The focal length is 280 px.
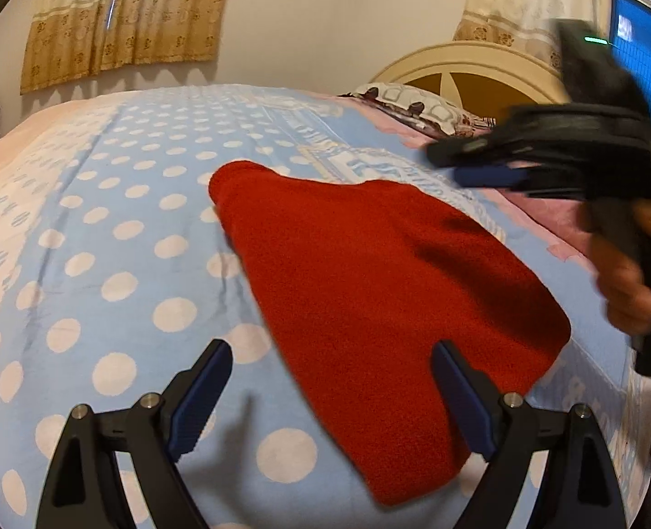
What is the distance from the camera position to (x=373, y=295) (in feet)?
0.52

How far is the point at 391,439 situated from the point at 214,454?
0.275 ft

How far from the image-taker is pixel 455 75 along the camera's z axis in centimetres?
98.7

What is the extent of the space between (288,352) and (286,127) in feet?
1.60

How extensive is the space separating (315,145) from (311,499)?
476 mm

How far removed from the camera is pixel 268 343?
0.16 metres

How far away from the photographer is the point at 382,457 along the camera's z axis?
0.314 feet

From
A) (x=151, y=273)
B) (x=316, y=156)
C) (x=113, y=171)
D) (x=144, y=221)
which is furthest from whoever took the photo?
(x=316, y=156)

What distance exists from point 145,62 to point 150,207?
1.78 meters

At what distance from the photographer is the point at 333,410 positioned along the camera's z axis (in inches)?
4.54

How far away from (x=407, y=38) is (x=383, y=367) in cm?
176.2

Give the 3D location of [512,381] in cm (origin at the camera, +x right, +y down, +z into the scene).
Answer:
(10.6, 6.6, 12.1)

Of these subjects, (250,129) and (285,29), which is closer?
(250,129)

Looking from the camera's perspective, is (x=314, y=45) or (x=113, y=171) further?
(x=314, y=45)

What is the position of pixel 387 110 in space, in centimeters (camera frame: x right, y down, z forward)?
(25.5, -63.8, 99.9)

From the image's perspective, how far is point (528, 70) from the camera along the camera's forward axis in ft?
2.21

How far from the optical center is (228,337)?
0.520ft

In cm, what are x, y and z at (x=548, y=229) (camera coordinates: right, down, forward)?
(51.0, -8.2, 48.1)

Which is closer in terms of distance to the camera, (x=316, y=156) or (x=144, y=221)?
(x=144, y=221)

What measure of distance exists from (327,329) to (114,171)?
13.42 inches

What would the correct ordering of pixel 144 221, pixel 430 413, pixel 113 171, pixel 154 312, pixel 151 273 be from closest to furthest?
pixel 430 413 < pixel 154 312 < pixel 151 273 < pixel 144 221 < pixel 113 171

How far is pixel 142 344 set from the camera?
0.14 metres

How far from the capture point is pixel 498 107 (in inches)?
34.10
